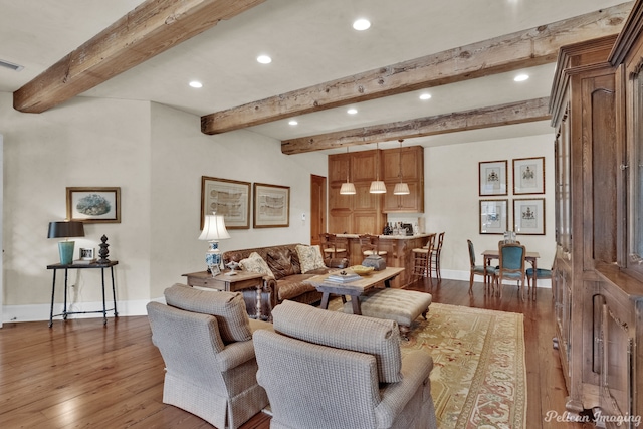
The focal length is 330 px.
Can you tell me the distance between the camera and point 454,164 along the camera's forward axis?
7.15 meters

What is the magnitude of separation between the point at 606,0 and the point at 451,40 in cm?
106

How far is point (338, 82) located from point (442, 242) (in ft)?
15.0

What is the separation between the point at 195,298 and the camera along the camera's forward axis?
2.13 metres

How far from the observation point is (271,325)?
8.52 ft

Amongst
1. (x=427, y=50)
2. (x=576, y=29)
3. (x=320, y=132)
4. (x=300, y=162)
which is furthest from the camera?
(x=300, y=162)

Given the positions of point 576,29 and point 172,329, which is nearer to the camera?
point 172,329

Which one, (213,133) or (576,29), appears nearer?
(576,29)

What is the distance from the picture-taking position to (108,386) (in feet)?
8.46

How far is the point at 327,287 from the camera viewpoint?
3740 mm

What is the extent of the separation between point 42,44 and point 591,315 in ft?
16.2

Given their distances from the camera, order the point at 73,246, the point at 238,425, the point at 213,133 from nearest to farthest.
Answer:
1. the point at 238,425
2. the point at 73,246
3. the point at 213,133

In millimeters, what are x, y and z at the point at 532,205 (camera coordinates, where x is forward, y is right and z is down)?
(6344, 4056, -173)

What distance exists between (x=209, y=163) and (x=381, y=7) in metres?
3.71

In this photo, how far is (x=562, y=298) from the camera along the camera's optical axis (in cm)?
283

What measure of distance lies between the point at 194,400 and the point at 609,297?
257cm

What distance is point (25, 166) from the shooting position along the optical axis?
4176 mm

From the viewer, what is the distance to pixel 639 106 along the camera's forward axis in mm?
1682

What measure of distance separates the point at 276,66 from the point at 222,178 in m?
2.54

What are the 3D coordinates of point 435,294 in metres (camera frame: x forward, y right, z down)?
(5.62, 1.94, 1.37)

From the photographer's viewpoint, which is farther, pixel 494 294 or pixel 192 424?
pixel 494 294

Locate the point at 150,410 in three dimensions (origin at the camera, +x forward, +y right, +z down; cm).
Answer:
(225, -116, 133)

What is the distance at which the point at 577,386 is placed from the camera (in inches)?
85.4
